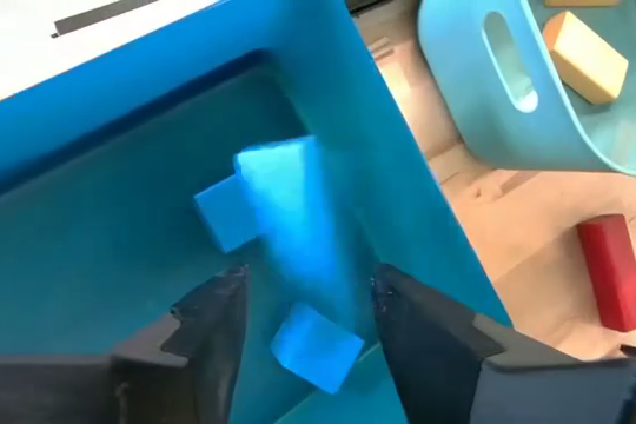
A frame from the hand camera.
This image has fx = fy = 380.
**Question:** To line the tool tip up with the blue cube at (317, 348), do you move up or down in the image?
**Answer:** down

**Question:** Say whether the red block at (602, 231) is less than 100 mm from the pincer tips.
**Answer:** no

**Question:** is the gripper right of the blue bin at (58, 242)
**Answer:** yes

**Question:** how much left or right till im lined up with the blue cube at (317, 348)
No need to be exact.
**Answer:** 6 mm to the right

